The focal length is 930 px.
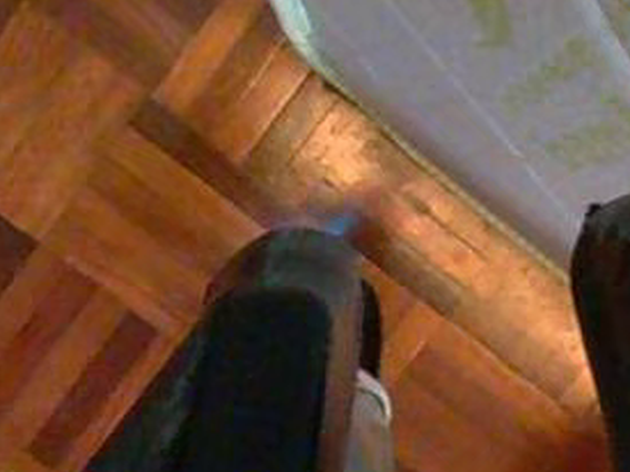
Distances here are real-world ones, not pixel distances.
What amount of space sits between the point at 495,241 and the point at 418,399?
13.0 cm

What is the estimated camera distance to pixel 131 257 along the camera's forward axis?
27.07 inches

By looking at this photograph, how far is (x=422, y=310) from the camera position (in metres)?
0.672

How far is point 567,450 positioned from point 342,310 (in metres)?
0.638

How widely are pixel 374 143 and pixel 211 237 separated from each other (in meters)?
0.133

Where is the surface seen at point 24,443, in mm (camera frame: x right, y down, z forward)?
(-210, 153, 706)

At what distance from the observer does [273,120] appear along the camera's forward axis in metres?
0.672

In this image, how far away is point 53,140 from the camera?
0.685m

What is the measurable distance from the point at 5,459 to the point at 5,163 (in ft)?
0.703

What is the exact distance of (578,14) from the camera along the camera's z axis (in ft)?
0.738

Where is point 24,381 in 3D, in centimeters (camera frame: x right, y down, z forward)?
(-20.7, 10.7, 70.2)

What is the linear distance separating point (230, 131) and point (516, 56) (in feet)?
1.302

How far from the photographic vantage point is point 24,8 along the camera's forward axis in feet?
2.229

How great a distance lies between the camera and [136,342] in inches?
27.24

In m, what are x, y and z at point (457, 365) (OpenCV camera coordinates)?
(0.105, 0.095, 0.672)

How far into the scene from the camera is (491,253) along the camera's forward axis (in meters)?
0.665

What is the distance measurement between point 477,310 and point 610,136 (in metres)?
0.392

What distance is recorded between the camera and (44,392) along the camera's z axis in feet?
2.301
